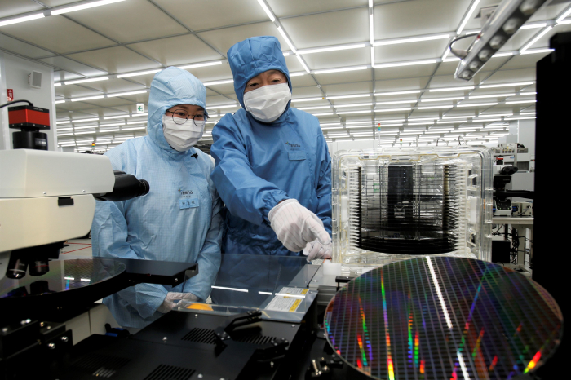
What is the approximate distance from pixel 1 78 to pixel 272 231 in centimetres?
529

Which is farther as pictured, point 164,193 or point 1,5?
point 1,5

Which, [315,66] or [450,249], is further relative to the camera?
[315,66]

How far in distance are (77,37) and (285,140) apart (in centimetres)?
422

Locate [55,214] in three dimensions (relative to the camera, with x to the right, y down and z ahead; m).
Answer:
(-0.39, 0.04, 0.55)

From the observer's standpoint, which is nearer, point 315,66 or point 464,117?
point 315,66

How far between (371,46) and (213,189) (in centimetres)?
391

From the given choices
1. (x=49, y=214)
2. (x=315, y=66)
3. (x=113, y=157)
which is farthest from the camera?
(x=315, y=66)

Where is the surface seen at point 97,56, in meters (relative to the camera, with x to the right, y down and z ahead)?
(-2.73, -1.94, 4.71)

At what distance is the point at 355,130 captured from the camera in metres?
11.0

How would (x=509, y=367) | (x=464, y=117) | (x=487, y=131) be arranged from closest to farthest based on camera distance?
(x=509, y=367) → (x=464, y=117) → (x=487, y=131)

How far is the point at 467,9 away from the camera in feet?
11.8

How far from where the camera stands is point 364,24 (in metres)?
3.93

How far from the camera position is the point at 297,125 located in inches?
55.6

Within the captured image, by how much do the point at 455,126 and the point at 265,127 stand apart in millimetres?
11132

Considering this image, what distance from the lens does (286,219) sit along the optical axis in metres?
0.91

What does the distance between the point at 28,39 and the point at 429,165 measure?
17.0 feet

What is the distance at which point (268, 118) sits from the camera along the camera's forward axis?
4.24 feet

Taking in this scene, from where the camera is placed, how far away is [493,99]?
24.5 feet

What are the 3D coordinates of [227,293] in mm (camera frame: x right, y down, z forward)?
(-166, 294, 922)

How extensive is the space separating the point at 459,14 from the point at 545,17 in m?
1.12

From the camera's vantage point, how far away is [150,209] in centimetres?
120

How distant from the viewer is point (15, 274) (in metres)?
0.54
